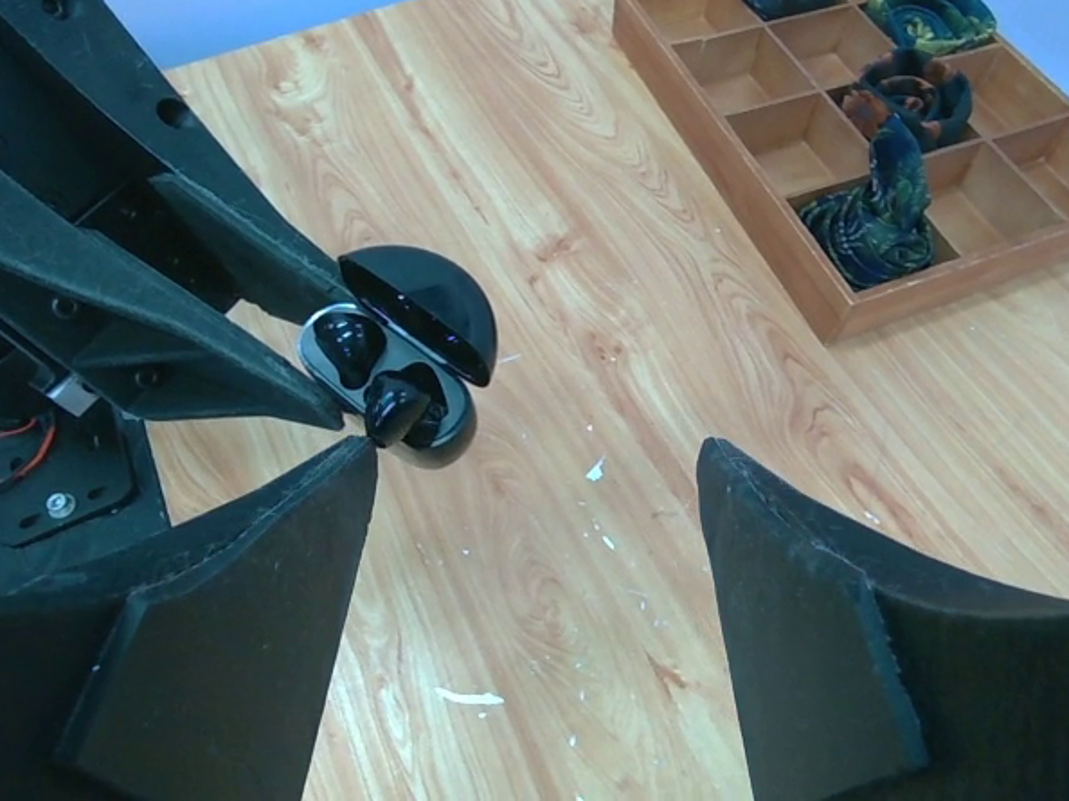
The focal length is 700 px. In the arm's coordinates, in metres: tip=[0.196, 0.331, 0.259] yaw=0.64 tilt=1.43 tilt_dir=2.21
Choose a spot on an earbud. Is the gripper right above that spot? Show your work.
Earbud: at (351, 341)
Where the gripper would land: (535, 657)
Gap right in the picture: about -0.042 m
Gap up in the picture: about 0.027 m
Picture right, in the arm's axes = (cos(yaw), sin(yaw)) = (cos(0.64), sin(0.64)) = (0.802, 0.597)
Picture up, in the arm's axes = (-sin(yaw), cos(yaw)) = (-0.597, 0.802)
Move = gap right * picture right + gap up * picture up = -0.042 * (0.802, 0.597) + 0.027 * (-0.597, 0.802) = (-0.050, -0.003) m
Target = tip + move = (0.196, 0.331) + (-0.050, -0.003) = (0.146, 0.328) m
Distance to move = sqrt((-0.050)^2 + (-0.003)^2) = 0.050 m
Lined up (within 0.02 m)? 0.050 >= 0.02, so no
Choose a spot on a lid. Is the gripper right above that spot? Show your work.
Lid: at (416, 288)
Where the gripper would land: (535, 657)
Gap right in the picture: about -0.027 m
Gap up in the picture: about 0.035 m
Picture right, in the arm's axes = (cos(yaw), sin(yaw)) = (cos(0.64), sin(0.64)) = (0.802, 0.597)
Picture up, in the arm's axes = (-sin(yaw), cos(yaw)) = (-0.597, 0.802)
Move = gap right * picture right + gap up * picture up = -0.027 * (0.802, 0.597) + 0.035 * (-0.597, 0.802) = (-0.043, 0.012) m
Target = tip + move = (0.196, 0.331) + (-0.043, 0.012) = (0.153, 0.343) m
Distance to move = sqrt((-0.043)^2 + 0.012^2) = 0.045 m
Lined up (within 0.02 m)? 0.045 >= 0.02, so no
